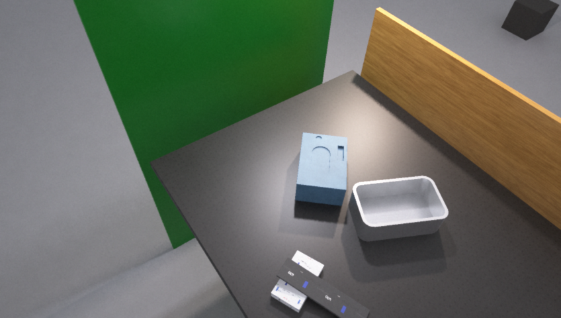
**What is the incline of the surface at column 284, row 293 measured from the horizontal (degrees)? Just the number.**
0

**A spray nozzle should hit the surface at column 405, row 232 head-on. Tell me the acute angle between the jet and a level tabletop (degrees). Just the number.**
0

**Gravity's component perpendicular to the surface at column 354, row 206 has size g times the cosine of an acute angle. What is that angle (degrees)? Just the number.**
88

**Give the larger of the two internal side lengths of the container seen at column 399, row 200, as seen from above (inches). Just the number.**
8.6

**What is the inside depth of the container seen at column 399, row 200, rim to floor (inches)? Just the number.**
2.8

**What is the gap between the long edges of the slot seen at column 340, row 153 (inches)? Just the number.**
0.8

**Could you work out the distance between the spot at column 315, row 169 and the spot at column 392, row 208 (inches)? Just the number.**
9.7

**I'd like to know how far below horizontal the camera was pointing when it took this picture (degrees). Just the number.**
50

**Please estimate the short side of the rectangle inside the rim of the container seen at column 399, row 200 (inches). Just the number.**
4.9

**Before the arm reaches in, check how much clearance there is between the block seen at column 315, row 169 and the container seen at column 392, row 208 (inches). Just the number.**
0.7

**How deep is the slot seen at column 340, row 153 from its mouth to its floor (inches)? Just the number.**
0.3

